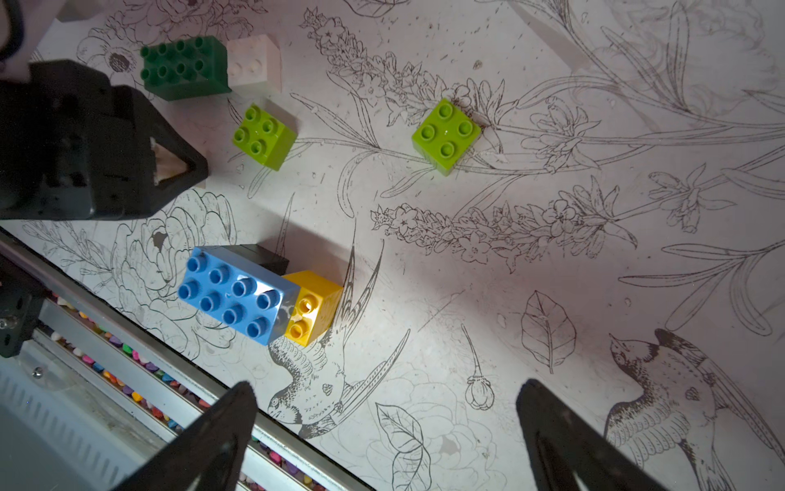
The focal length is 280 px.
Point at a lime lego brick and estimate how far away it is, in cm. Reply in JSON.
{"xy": [445, 135], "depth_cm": 17.5}
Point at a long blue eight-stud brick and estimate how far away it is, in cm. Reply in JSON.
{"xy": [241, 293], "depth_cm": 15.6}
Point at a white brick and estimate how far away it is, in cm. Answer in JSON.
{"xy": [252, 53], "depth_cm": 20.0}
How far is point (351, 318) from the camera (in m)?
0.206
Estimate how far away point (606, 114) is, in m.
0.176
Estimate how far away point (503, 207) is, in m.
0.187
